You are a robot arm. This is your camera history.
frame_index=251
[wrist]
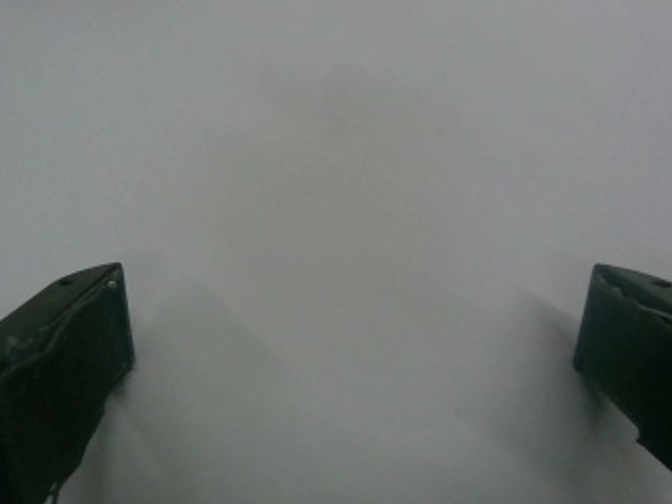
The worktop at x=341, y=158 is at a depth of 13.7 cm.
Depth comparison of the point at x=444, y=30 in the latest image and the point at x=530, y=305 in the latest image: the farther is the point at x=444, y=30 in the latest image.
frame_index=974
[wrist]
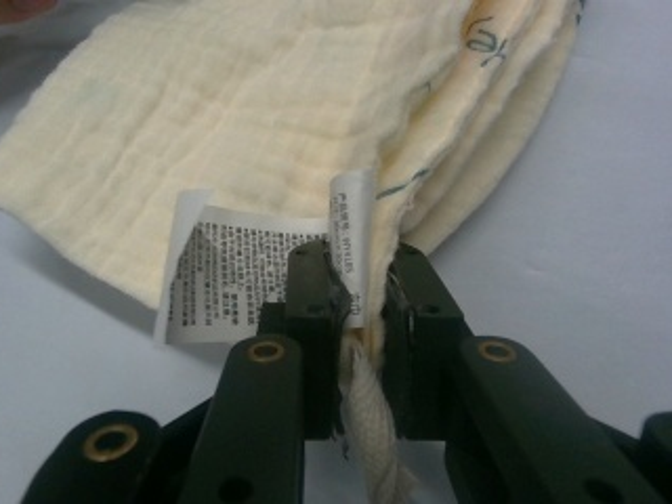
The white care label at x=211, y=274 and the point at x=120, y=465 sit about 5.0 cm from each other.
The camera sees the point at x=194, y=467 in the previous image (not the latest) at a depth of 10.3 cm.
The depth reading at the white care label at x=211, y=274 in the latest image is 9.7 cm.
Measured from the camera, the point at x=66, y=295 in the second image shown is 14.5 cm away.
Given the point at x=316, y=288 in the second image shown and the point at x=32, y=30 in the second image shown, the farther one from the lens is the point at x=32, y=30 in the second image shown.
